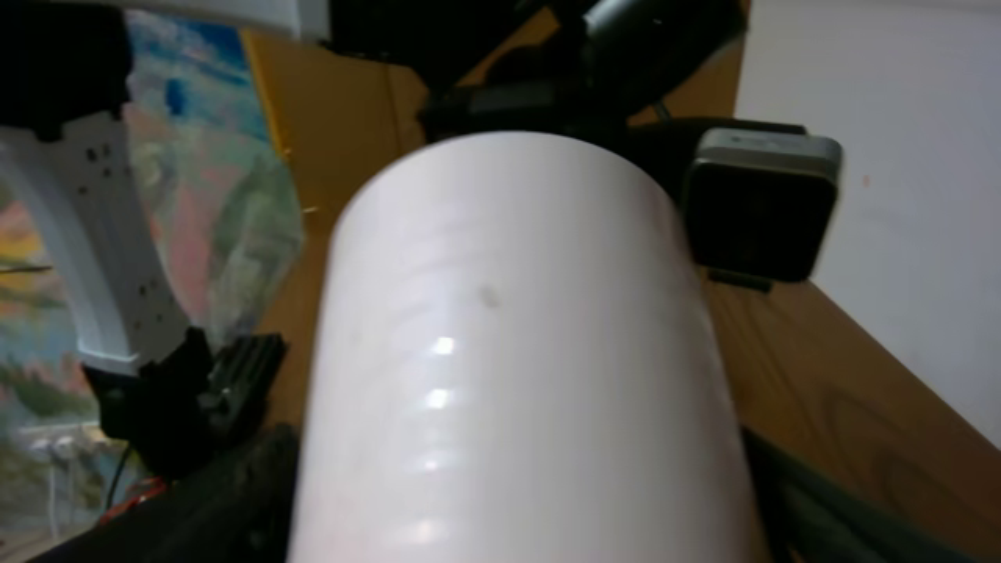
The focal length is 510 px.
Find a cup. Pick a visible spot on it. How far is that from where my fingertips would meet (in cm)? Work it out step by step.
Where the fingertips would meet: at (494, 465), depth ≈ 9.5 cm
Cup: at (516, 360), depth ≈ 7.0 cm
Ahead = object depth - fingertip depth = 7.0 - 9.5 = -2.5 cm
Right of the fingertips ≈ 0.3 cm
Down from the fingertips ≈ -2.4 cm
Total distance = √(ahead² + right² + down²) = √((-2.5)² + 0.3² + (-2.4)²) = 3.5 cm
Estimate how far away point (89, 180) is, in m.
0.325
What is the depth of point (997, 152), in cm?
44.4
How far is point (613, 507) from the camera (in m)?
0.061
